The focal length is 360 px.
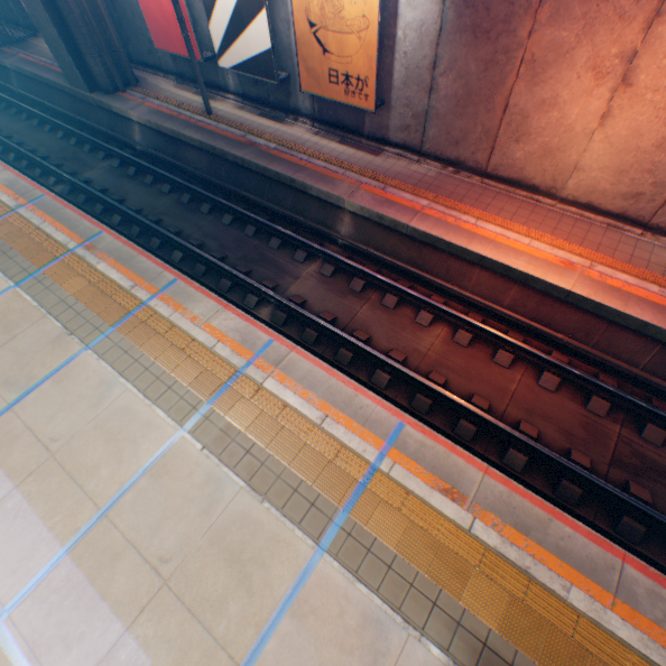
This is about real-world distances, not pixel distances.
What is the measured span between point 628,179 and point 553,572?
8285 millimetres

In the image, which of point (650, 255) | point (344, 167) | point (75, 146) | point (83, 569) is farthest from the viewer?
point (75, 146)

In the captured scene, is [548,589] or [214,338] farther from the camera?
[214,338]

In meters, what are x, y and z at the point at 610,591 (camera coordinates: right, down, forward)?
(3.71, 3.45, 4.78)

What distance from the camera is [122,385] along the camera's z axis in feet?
22.6

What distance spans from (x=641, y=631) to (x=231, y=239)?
11.7 m

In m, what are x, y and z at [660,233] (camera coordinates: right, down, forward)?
(7.76, -2.35, 8.33)

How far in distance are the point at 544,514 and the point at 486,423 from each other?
2.09 meters

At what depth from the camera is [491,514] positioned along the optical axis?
537 centimetres

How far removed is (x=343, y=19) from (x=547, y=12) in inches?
179

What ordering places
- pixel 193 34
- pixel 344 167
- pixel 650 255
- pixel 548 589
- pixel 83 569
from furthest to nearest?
pixel 193 34 > pixel 344 167 > pixel 650 255 > pixel 83 569 > pixel 548 589

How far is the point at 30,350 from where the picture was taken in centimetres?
745

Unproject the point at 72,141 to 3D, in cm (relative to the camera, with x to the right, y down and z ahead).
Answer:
(-1070, -786, 1481)

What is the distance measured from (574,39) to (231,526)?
10.9m

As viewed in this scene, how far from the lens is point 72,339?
757cm

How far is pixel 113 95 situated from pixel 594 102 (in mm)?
16683

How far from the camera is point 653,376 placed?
7.62 meters

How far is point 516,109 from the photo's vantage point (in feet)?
27.4

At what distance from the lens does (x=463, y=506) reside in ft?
17.9

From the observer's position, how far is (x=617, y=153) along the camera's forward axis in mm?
7779

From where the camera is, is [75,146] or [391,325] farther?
[75,146]

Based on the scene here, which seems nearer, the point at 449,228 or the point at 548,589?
the point at 548,589

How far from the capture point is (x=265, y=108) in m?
12.9
